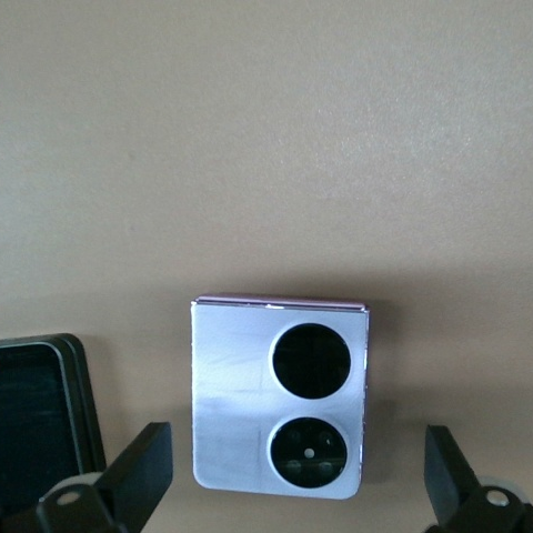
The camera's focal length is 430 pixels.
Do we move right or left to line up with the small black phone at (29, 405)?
Left
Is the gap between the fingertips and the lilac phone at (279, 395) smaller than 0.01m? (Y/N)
N
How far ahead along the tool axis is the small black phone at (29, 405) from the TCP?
2.8cm
